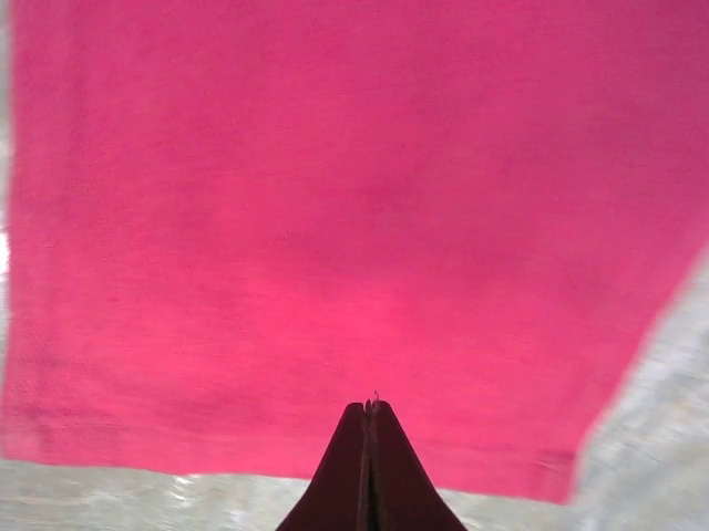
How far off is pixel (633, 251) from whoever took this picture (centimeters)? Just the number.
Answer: 14.9
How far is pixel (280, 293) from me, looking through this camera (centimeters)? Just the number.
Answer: 13.2
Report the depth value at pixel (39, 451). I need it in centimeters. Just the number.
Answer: 13.8
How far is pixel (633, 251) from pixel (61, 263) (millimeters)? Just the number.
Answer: 179
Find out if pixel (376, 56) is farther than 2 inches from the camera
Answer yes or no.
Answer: Yes.
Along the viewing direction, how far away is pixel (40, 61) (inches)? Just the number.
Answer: 4.0
